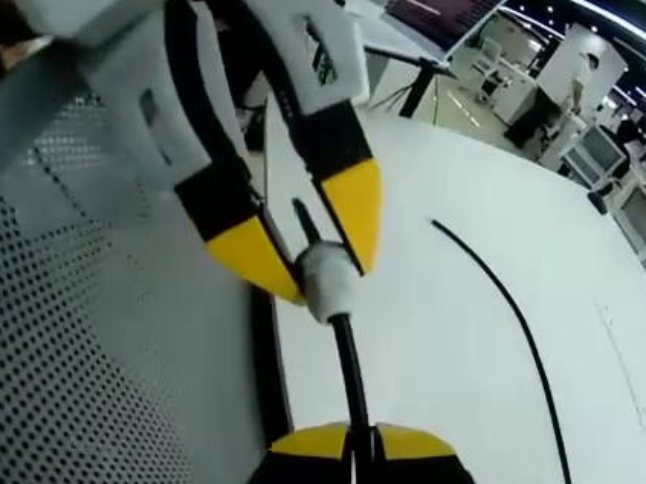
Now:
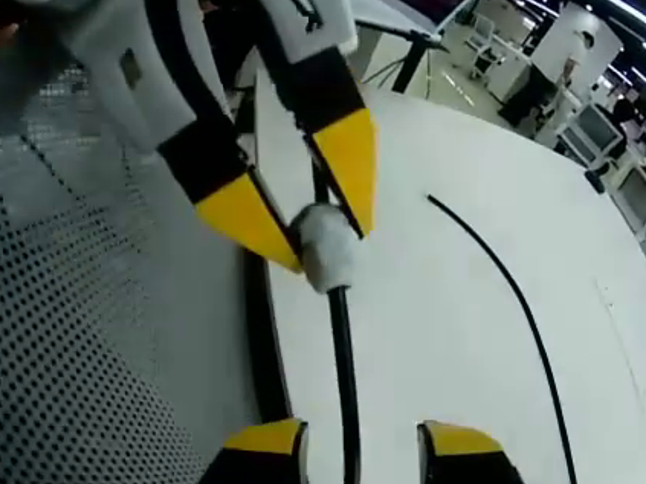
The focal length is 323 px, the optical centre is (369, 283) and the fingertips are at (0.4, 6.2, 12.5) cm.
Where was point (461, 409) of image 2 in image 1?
[459, 428]
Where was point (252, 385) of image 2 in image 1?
[256, 404]
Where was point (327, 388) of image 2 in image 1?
[335, 410]
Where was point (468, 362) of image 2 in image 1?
[467, 382]
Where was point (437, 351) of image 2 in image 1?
[437, 372]
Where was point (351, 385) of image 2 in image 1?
[361, 405]
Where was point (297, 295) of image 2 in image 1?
[300, 318]
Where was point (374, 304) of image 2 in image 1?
[378, 327]
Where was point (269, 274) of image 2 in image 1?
[274, 298]
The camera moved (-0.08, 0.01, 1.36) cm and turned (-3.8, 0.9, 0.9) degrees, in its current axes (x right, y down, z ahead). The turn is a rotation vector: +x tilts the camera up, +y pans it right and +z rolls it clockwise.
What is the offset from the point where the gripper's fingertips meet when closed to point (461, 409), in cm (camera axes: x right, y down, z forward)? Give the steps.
Same point in image 1: (459, 428)
Lens distortion: too large to triangulate
Depth ≈ 27.3 cm
Right of the camera ≈ 8.5 cm
Down from the camera ≈ 11.7 cm
Offset = (right, down, depth) − fingertips = (8.5, 11.7, 27.3) − (0.4, 6.2, 12.5) = (8.1, 5.5, 14.8) cm
Between the fingers? no
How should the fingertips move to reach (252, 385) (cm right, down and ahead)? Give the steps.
Same point in image 1: (256, 404)
Lens distortion: too large to triangulate
Depth ≈ 22.4 cm
Right of the camera ≈ -8.8 cm
Down from the camera ≈ 7.7 cm
Offset = (right, down, depth) − fingertips = (-8.8, 7.7, 22.4) − (0.4, 6.2, 12.5) = (-9.2, 1.5, 9.9) cm
Between the fingers? no
